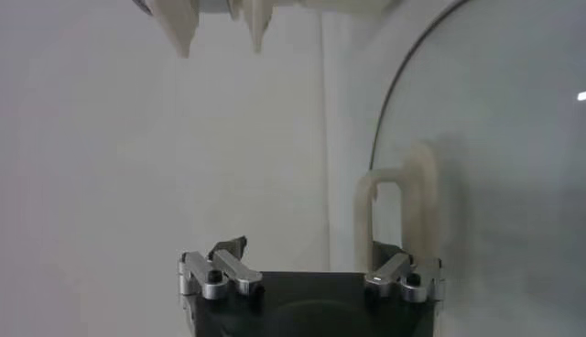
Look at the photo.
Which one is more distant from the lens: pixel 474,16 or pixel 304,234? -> Pixel 304,234
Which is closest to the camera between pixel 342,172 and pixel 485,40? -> Pixel 485,40
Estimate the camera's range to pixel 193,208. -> Approx. 0.525 m
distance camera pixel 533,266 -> Approx. 0.148 m
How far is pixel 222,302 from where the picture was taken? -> Approx. 0.145 m
